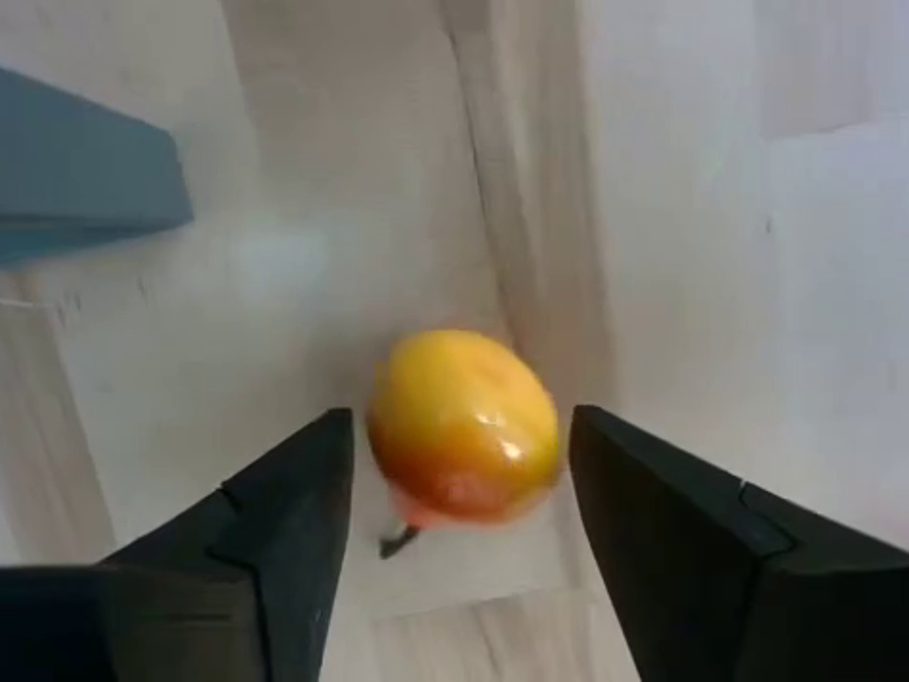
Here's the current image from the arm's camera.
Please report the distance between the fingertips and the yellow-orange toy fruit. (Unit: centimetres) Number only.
1.8
